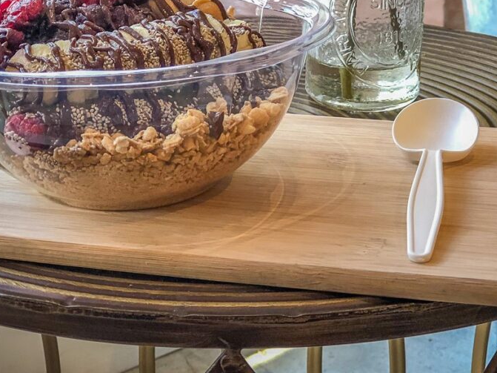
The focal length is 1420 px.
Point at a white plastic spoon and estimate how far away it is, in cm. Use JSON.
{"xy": [431, 150], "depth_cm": 65.9}
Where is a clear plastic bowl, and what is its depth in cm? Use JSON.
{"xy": [132, 100], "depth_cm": 58.3}
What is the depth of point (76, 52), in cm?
59.4
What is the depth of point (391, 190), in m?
0.633
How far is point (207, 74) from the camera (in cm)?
58.5
